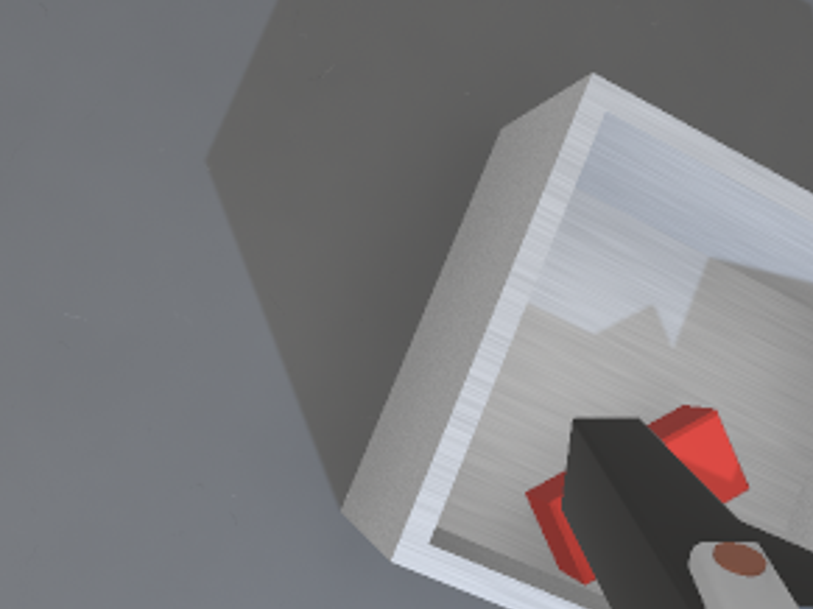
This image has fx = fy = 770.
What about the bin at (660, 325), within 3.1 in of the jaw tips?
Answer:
No
